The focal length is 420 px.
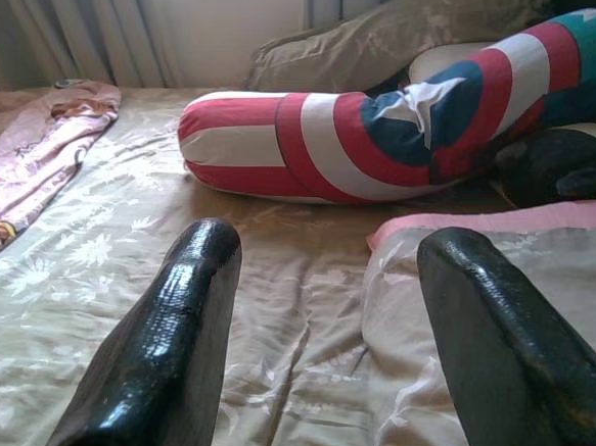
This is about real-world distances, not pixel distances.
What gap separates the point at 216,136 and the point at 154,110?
0.642m

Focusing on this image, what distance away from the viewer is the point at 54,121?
1.158 metres

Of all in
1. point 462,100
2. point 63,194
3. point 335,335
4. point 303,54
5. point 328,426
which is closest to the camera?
point 328,426

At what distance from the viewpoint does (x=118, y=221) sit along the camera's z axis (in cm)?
81.9

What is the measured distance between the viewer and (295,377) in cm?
51.4

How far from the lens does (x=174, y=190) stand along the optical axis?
0.911 meters

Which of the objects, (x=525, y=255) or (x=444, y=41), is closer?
(x=525, y=255)

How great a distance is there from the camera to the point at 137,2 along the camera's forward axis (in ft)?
4.543

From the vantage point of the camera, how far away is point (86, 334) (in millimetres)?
586

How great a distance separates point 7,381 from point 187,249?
1.933ft

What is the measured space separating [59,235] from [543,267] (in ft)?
2.633

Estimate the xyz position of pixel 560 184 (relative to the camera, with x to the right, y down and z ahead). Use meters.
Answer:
(0.392, -0.058, 0.608)

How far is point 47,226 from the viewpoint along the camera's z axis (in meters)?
0.813

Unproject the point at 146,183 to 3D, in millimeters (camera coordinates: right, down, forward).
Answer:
(-340, -90, 941)

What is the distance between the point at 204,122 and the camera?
0.802 meters

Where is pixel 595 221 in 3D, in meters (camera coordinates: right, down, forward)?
(0.397, -0.001, 0.542)

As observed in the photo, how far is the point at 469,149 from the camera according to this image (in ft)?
2.314

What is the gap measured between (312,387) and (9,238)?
63.9 cm

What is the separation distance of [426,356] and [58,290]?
0.569 metres

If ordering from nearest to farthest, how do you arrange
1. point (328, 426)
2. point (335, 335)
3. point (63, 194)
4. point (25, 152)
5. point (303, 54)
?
point (328, 426), point (335, 335), point (63, 194), point (25, 152), point (303, 54)

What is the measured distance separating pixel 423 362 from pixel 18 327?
56.1 cm

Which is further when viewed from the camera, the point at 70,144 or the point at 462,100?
the point at 70,144

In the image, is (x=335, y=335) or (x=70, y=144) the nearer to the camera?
(x=335, y=335)
